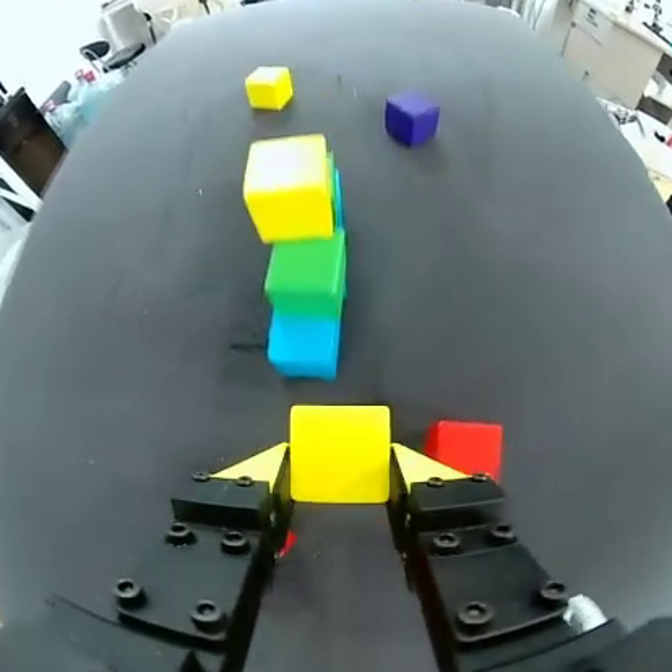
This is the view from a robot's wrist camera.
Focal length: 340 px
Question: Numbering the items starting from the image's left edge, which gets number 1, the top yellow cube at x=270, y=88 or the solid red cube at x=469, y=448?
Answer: The top yellow cube

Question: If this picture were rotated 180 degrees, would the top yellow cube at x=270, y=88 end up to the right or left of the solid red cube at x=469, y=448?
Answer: Right

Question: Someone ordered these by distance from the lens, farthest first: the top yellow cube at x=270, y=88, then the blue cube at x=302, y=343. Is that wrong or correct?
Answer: Correct

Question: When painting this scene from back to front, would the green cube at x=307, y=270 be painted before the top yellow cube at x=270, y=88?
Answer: No

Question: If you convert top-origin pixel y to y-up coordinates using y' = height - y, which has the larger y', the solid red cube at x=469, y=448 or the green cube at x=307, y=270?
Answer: The green cube

